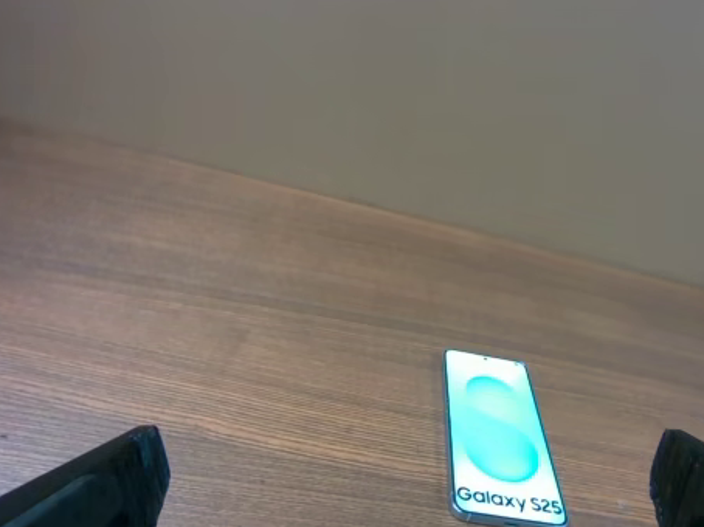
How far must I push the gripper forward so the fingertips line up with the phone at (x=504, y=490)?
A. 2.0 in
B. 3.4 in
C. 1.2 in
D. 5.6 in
D
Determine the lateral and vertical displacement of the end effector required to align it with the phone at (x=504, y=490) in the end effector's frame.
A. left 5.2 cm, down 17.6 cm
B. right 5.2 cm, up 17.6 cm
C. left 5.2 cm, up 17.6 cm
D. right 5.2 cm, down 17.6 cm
D
